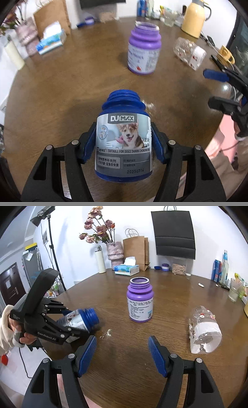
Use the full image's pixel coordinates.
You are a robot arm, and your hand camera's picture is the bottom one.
<question>I want to know how far the purple bottle @ (140, 300) is from the camera. Use inches.</question>
<answer>8 inches, roughly.</answer>
<question>In three-dimensional space, how far apart are the table @ (124, 353) and the purple bottle @ (140, 300) (inches)?</question>
<answer>Close to 4 inches.</answer>
<question>Camera distance of the table @ (124, 353) (inches)?</question>
<answer>I'd estimate 7 inches.</answer>
